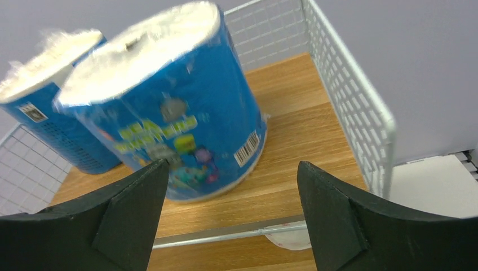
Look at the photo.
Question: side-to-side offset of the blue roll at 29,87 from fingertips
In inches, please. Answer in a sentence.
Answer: To line the gripper up with the blue roll at 29,87, it needs to move 6.2 in left.

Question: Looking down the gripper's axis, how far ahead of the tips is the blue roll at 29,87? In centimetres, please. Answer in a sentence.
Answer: Depth-wise, along the approach, the blue roll at 29,87 lies in front of the fingers by 6.7 cm.

